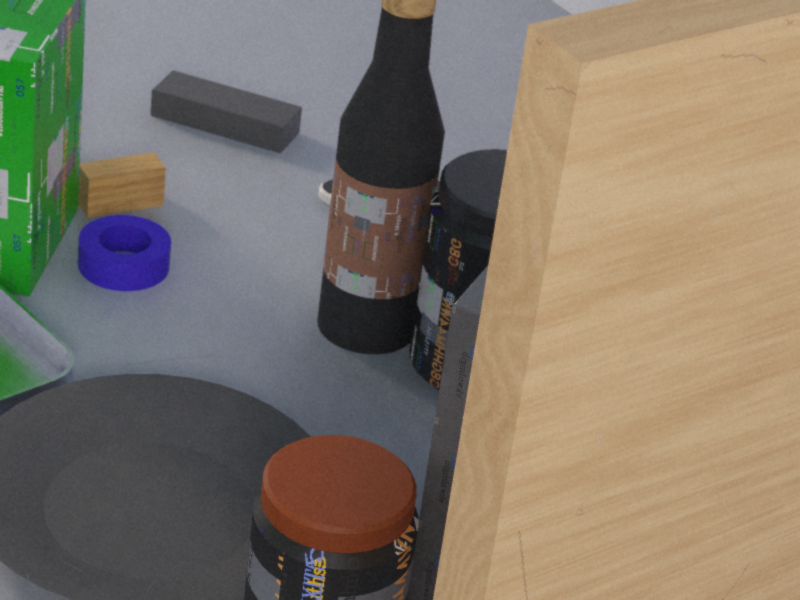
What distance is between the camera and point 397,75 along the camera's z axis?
3.890ft

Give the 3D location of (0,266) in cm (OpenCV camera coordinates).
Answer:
(-23.6, -2.0, 127.3)

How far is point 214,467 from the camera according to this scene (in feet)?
3.818

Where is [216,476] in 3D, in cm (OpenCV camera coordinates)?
(-9.9, 9.5, 115.8)

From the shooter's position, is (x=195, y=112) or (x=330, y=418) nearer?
(x=330, y=418)

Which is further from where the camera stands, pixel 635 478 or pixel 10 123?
pixel 10 123

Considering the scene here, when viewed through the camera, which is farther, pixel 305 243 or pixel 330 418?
pixel 305 243

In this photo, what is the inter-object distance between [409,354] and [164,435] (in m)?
0.167

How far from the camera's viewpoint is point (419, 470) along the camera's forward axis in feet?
3.899

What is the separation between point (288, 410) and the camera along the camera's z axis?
1220 millimetres

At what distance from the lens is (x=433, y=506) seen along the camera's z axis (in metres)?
1.016

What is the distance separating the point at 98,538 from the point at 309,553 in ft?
0.621

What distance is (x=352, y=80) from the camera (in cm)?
155.2

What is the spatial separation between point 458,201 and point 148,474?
224 mm

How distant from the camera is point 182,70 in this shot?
1.535 metres

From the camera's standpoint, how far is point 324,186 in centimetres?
141.0

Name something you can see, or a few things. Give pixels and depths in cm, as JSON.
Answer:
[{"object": "block", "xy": [226, 111], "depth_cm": 145.2}]

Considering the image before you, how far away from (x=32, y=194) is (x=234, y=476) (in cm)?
21.5
